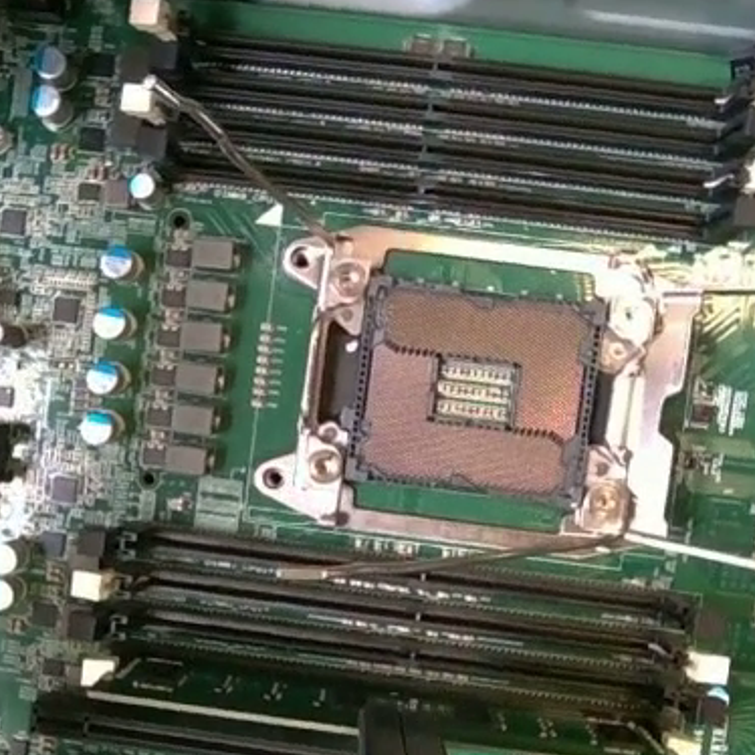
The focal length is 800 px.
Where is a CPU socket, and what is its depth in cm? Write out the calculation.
Location: (473, 388)
Opposite edges: (361, 376), (589, 404)
Span in the image = √((589 − 361)² + (404 − 376)²) = 230 px
Physical span ≈ 5.7 cm
Distance from the camera = focal length × physical span / span in the image = 800 × 5.7 / 230 = 19.8 cm
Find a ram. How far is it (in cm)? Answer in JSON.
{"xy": [584, 721], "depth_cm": 19.6}
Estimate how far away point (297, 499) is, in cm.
20.3
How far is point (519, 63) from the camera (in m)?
0.196
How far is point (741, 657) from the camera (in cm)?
20.0
